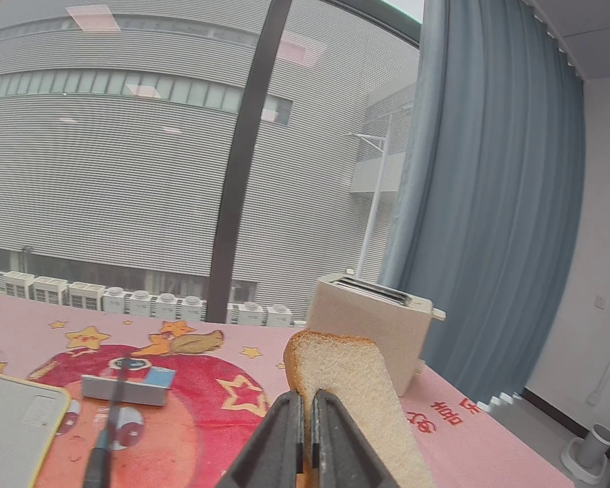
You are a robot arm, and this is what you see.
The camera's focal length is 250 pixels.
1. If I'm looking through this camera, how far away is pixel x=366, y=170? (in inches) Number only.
37.3
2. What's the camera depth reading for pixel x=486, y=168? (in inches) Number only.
36.0
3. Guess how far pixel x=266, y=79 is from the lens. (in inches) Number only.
28.8
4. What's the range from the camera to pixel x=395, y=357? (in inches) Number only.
15.6
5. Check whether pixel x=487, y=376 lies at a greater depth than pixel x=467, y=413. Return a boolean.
True
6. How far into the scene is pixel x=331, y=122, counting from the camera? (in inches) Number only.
34.7
